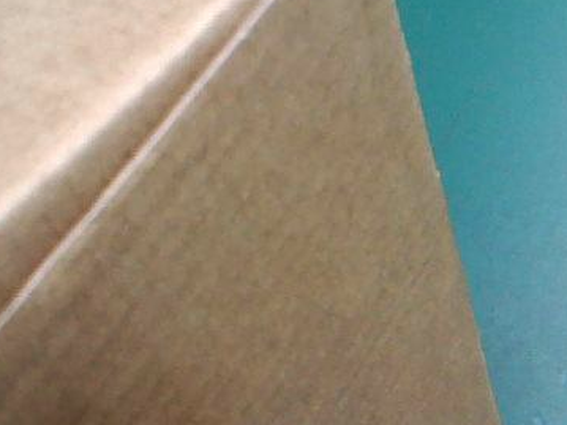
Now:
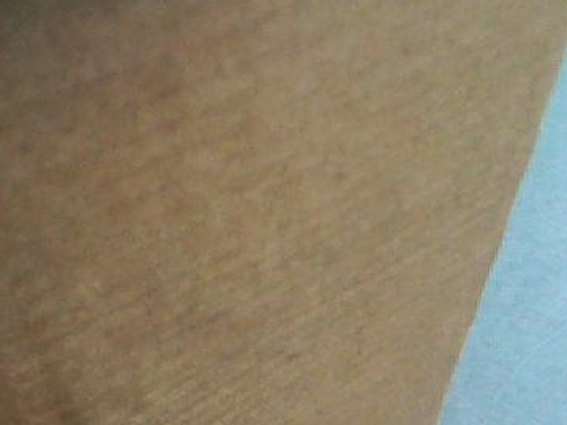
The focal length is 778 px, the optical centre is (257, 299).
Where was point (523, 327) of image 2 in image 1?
out of view
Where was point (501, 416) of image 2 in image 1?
out of view
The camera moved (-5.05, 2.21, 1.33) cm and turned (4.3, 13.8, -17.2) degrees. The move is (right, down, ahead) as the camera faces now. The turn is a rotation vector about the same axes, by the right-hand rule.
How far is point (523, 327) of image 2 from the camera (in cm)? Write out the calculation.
In image 1: out of view, so can't triangulate
Estimated depth ≈ 26.9 cm
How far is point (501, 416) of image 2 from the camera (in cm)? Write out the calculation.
In image 1: out of view, so can't triangulate
Estimated depth ≈ 25.3 cm
